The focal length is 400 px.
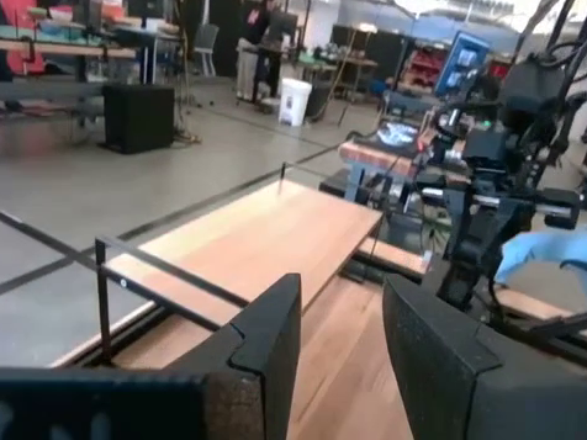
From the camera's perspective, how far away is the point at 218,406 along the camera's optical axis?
0.119ft

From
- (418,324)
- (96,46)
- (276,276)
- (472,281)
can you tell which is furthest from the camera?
(96,46)

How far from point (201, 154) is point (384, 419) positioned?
3.965m

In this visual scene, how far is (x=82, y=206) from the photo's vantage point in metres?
2.721

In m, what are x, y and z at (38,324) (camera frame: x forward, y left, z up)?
(1.683, 1.052, -0.434)

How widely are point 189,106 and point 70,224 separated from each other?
3.446m

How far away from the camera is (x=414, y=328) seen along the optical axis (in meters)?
0.081

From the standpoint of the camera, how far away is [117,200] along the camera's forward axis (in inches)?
113.84

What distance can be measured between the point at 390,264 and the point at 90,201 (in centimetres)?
258.1

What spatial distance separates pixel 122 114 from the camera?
12.107ft

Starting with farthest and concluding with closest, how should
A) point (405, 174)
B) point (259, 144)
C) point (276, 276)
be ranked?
point (259, 144), point (405, 174), point (276, 276)

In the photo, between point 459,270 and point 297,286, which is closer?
point 297,286

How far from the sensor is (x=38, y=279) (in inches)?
76.96

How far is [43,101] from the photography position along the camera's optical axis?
3765 millimetres

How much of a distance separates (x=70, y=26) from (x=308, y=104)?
302.0 cm

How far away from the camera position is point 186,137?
4.420m

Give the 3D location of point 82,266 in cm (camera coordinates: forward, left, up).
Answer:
(210.7, 109.4, -24.3)

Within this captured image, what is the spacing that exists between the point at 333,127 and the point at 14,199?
13.343 ft

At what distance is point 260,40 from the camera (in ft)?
17.539

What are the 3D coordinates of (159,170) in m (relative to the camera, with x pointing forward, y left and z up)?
(3.575, 1.174, 0.435)

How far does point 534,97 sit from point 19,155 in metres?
3.846

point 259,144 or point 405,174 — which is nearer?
point 405,174

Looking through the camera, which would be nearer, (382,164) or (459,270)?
(459,270)
